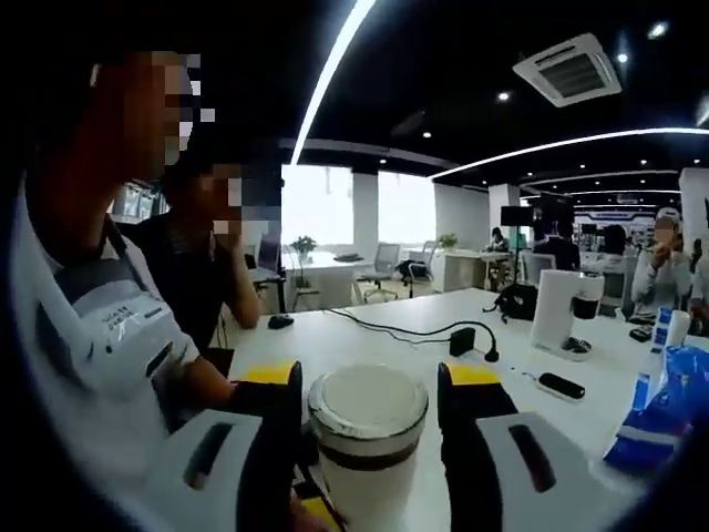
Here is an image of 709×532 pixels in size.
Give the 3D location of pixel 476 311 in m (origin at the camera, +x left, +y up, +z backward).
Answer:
(-0.445, -0.206, -0.858)

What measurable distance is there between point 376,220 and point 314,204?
1.521 meters

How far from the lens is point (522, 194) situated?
5.275m

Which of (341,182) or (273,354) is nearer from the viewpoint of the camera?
(273,354)

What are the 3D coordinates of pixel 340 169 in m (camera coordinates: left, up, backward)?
(0.602, 2.122, -5.085)

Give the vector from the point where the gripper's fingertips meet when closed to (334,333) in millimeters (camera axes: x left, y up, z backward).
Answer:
(114, -171, -578)

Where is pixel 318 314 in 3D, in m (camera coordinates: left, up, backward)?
(0.190, -0.209, -0.891)

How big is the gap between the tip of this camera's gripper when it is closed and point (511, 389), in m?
0.411

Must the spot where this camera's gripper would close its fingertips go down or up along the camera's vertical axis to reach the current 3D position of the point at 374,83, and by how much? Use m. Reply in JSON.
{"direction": "up", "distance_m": 2.371}

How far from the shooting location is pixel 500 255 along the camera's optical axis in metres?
3.476

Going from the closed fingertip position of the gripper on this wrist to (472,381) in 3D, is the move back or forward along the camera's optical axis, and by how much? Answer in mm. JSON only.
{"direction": "back", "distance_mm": 50}

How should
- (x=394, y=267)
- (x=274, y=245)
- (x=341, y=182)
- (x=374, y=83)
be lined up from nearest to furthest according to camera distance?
(x=274, y=245), (x=374, y=83), (x=394, y=267), (x=341, y=182)

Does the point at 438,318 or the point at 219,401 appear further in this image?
the point at 438,318

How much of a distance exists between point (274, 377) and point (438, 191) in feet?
20.701

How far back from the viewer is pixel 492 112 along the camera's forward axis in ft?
8.783

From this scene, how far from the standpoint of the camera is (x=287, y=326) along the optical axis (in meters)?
0.749

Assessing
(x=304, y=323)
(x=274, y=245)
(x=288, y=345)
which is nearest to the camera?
(x=288, y=345)

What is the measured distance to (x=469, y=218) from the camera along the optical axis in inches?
231.55

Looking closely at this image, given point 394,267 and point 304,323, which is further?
point 394,267

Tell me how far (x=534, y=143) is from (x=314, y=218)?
190.42 inches

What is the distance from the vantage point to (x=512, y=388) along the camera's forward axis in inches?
13.89

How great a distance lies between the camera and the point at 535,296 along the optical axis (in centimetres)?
71.0

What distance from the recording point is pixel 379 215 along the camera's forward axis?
5.505 meters

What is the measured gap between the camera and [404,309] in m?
0.939

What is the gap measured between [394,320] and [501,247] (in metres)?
3.962

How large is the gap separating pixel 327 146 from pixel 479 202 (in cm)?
432.4

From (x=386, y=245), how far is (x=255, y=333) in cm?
345.8
